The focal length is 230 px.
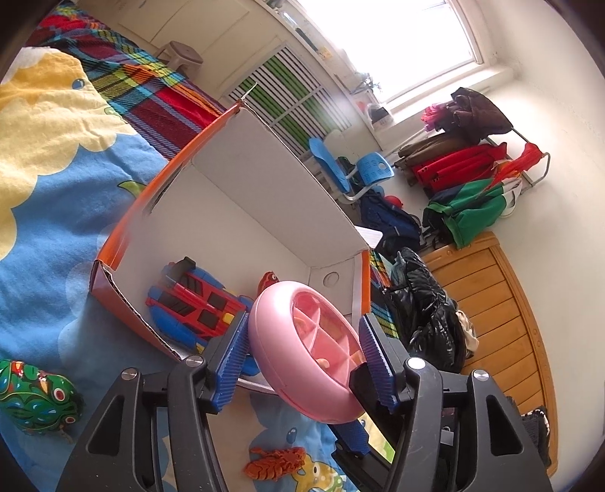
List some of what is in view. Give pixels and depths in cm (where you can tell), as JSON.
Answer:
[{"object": "blue blanket", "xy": [49, 212]}, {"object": "red-and-blue toy car", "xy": [193, 307], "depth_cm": 13.5}, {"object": "orange box", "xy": [114, 261], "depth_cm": 6.8}, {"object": "green tin frog", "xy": [34, 401]}]

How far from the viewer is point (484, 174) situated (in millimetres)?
976

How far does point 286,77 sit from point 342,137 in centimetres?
66.1

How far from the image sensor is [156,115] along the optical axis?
22.7 centimetres

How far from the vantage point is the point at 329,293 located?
0.914 feet

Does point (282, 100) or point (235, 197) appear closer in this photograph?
point (235, 197)

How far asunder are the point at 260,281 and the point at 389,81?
207.8 cm

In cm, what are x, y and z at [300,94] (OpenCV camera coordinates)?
(-1.5, -113.9, 136.3)

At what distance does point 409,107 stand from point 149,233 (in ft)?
7.171

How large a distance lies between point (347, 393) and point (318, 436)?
188 mm

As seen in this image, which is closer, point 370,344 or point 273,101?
point 370,344

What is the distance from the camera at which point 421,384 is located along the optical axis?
61 mm

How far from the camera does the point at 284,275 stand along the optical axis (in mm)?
278

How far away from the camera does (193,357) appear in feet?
0.249

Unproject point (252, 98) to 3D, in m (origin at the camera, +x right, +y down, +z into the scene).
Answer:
(-0.353, -1.095, 1.336)

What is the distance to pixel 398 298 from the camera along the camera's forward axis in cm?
71.4

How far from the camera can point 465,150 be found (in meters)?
1.077

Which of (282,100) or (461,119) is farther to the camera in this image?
(282,100)
